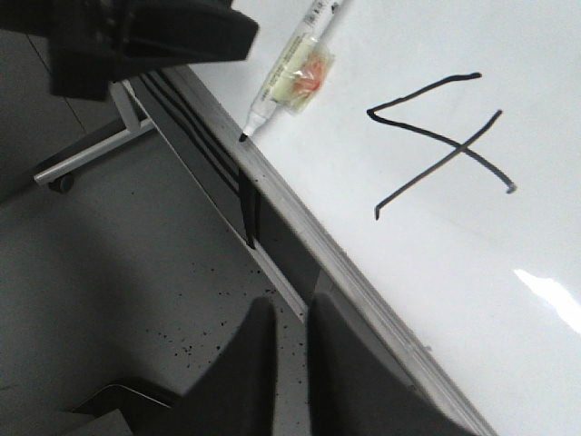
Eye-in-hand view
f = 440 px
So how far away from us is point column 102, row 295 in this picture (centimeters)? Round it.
117 centimeters
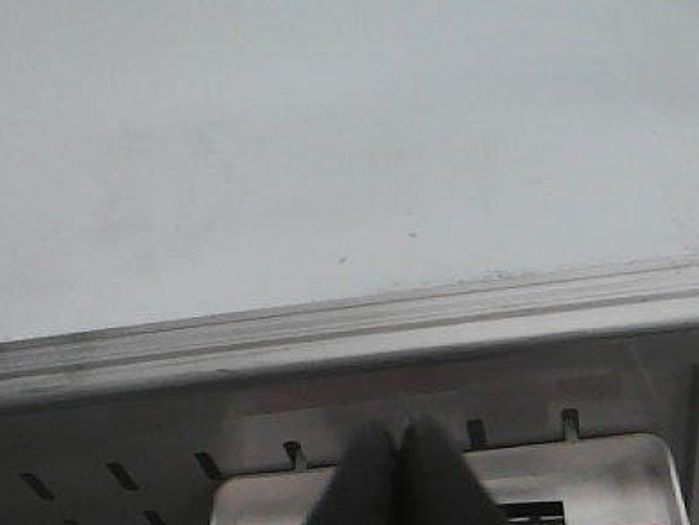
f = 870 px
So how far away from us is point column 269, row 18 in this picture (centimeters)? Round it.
28 centimeters
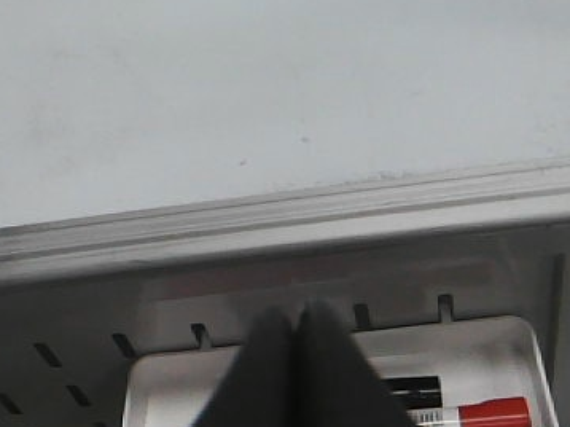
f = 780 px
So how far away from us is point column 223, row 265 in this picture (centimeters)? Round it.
27 centimeters
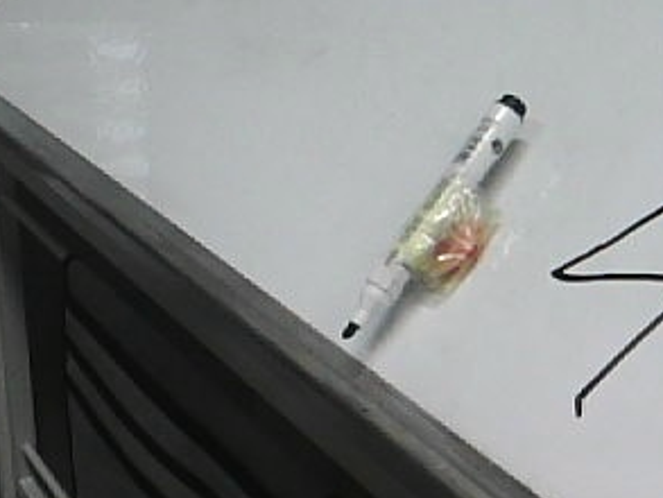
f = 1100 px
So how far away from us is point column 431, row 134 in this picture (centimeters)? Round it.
54 centimeters
